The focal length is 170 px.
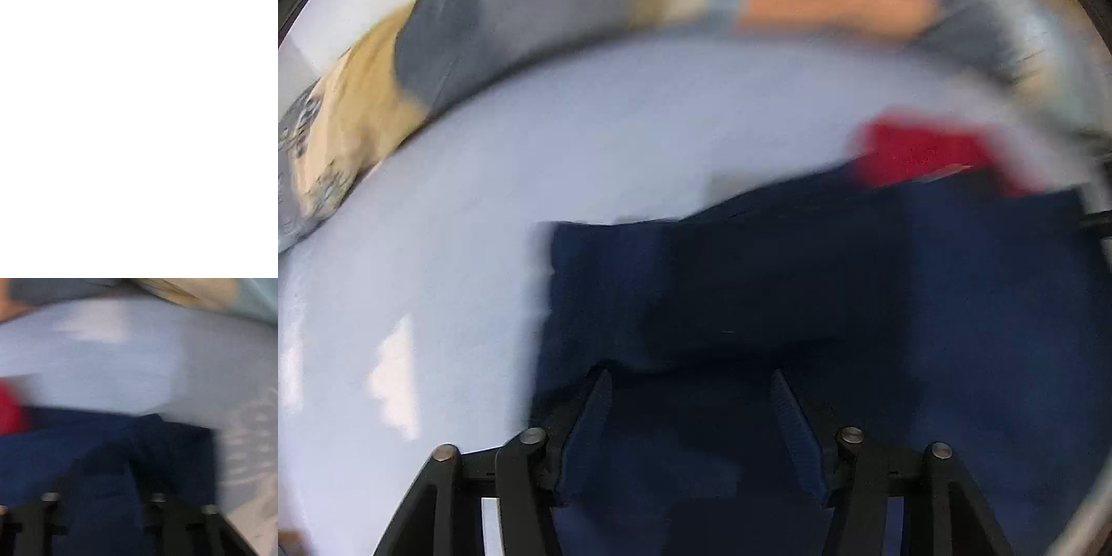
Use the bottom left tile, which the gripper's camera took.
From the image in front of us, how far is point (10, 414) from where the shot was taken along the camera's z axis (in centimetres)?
12.4

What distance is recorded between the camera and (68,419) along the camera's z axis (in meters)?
0.136

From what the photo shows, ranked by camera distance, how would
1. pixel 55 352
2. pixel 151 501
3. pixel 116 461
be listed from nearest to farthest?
pixel 151 501 → pixel 116 461 → pixel 55 352

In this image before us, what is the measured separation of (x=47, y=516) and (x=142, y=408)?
10.2cm

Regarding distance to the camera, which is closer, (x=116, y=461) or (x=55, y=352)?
(x=116, y=461)

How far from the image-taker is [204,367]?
14.3cm

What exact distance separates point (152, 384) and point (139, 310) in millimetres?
90

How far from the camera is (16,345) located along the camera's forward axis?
160 mm

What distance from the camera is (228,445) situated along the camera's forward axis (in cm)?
12.7

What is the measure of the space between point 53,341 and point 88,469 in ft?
0.447

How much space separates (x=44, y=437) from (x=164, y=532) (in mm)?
121

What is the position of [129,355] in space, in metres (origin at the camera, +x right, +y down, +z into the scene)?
(-0.007, -0.054, 0.148)

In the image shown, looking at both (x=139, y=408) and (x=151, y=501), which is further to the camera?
(x=139, y=408)

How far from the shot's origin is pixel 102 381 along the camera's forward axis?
5.66 inches

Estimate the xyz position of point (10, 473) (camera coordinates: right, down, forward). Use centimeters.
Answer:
(-11.4, 5.3, 11.9)

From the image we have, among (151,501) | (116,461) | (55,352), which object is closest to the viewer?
(151,501)

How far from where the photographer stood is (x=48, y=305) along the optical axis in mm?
170

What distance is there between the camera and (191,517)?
6.7 centimetres

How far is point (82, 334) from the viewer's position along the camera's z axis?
6.16 inches

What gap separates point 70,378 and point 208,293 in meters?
0.168

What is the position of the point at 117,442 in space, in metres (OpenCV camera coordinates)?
(-0.016, 0.019, 0.128)

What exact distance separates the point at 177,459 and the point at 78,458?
0.076 meters
